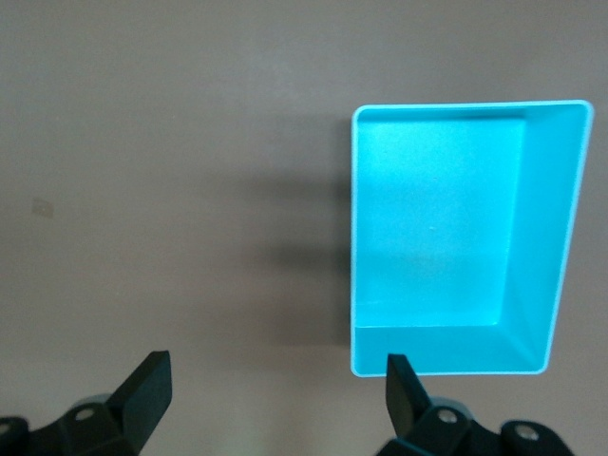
Query: Camera view: the box at (536, 237) left or right of the gripper?
Result: right
Query: Looking down the gripper's axis, how far ahead of the tips is the box at (536, 237) in cm? A rough figure will do. Digits only.
Result: 30
Query: In this camera frame, is the box at (536, 237) above or below where the gripper is pointing, i.e. should it move up or down?
Result: up
